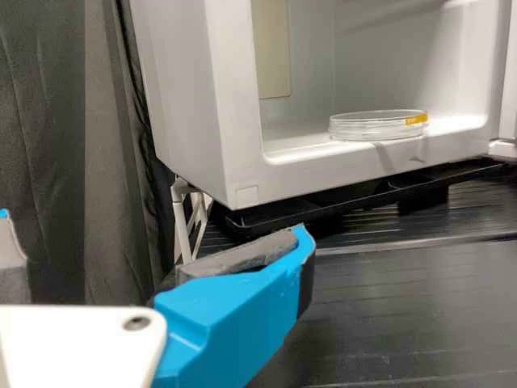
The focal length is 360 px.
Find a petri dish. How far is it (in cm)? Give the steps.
Pixel: (379, 123)
Edges: (329, 128), (427, 123)
Size in pixels = sqrt((427 - 329)^2 + (128 - 123)^2) = 98 px
Physical size: about 8.9 cm
Distance from the camera = focal length * physical size / size in pixels = 360 * 8.9 / 98 = 32.7 cm
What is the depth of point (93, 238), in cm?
94.5
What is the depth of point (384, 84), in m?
0.527
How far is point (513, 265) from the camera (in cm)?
24.1
